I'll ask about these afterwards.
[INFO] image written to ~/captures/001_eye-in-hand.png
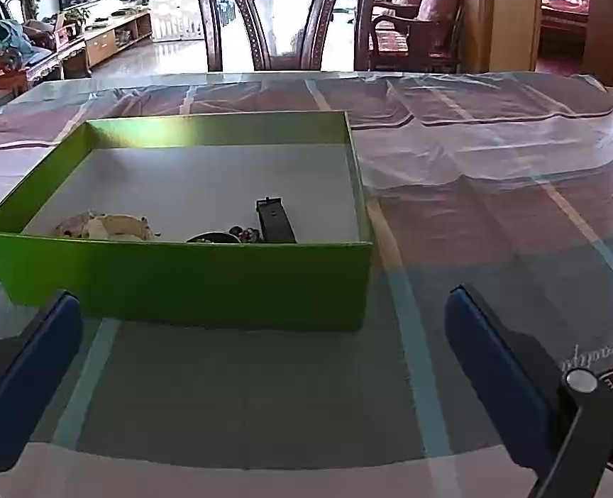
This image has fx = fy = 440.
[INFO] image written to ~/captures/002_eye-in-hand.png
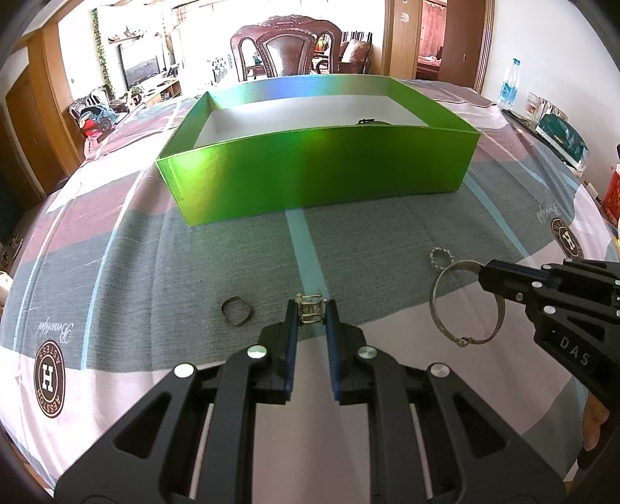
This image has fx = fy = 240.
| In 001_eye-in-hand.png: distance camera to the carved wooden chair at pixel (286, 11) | 952 mm |
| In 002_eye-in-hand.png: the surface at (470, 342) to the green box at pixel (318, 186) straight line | 163 mm |
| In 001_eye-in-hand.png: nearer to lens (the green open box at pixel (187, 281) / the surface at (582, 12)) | the green open box at pixel (187, 281) |
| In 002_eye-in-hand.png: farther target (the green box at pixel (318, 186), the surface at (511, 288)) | the green box at pixel (318, 186) |
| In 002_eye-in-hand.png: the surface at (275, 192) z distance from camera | 183 mm |
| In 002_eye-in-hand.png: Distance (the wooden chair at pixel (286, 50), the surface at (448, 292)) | 1011 mm |
